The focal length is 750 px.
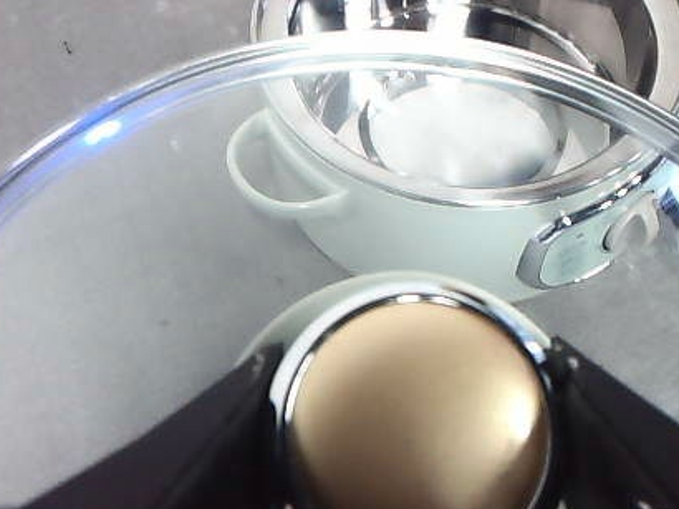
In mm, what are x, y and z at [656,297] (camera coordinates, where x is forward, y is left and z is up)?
(458, -199, -27)

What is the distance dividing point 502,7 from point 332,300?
43.1 cm

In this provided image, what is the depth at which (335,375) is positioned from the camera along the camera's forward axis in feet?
0.360

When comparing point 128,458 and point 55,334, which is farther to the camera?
point 55,334

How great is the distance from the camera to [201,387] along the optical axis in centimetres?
46.1

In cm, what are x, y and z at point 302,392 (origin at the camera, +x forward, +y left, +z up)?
(11.0, 0.5, -2.0)

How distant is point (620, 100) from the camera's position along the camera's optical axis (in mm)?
171

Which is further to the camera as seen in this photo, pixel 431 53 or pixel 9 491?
pixel 9 491

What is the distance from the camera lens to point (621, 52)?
1.446 feet

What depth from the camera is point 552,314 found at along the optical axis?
46.0cm

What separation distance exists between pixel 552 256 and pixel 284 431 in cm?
29.5

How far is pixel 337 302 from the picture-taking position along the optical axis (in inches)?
4.56

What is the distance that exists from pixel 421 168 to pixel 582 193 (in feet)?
0.411

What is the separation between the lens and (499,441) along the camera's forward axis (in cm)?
10.5

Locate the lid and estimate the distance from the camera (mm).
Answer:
[70,312], 490 mm

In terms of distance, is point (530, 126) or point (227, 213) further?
point (227, 213)

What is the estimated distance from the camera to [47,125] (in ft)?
1.847

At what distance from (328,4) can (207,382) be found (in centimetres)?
23.8
